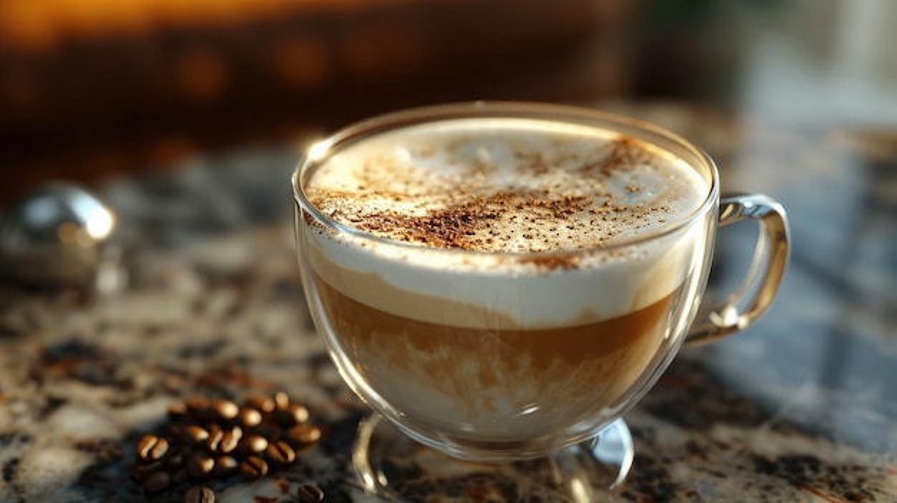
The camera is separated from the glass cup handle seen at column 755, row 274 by 33.8 cm.
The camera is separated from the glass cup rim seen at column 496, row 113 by 36.8 cm.
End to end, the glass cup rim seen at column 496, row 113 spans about 9.9 cm.
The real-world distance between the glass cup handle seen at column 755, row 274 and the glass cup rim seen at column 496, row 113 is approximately 7.6 cm.
